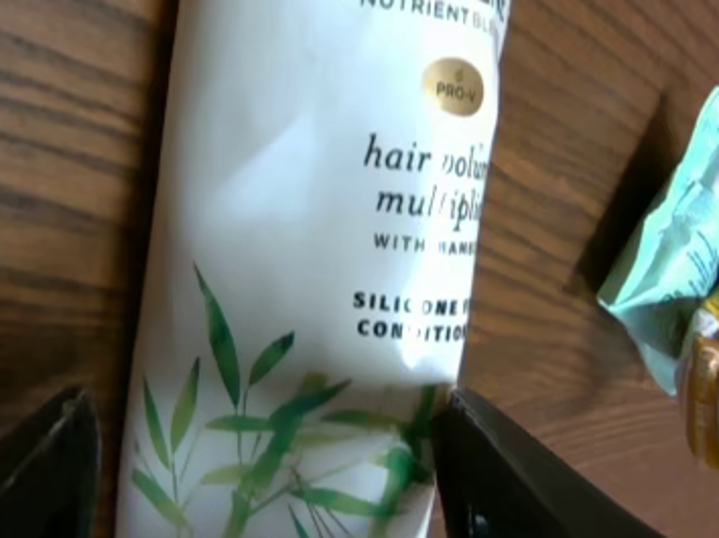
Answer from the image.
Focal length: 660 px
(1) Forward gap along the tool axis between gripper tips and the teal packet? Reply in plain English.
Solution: 4.9 inches ahead.
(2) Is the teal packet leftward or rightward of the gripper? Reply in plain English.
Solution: Right, I think.
